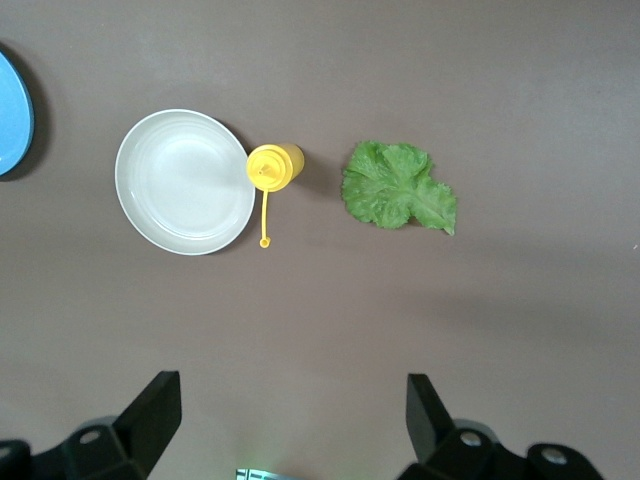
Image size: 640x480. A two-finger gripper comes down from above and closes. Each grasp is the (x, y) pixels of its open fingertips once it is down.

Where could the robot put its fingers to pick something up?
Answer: [[248, 184], [305, 178]]

